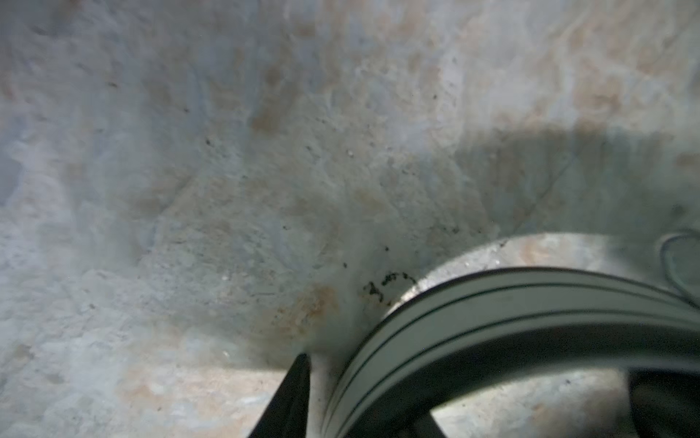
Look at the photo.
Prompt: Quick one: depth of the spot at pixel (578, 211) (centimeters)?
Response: Around 8.6 centimeters

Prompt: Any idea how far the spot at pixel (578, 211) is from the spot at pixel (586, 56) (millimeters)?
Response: Around 45 millimeters

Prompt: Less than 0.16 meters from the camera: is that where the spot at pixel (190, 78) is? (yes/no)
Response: Yes

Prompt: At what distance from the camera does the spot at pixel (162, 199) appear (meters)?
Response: Around 0.074 meters

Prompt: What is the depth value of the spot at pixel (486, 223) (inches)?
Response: Around 3.3 inches

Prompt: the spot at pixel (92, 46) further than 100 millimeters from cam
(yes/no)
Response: No

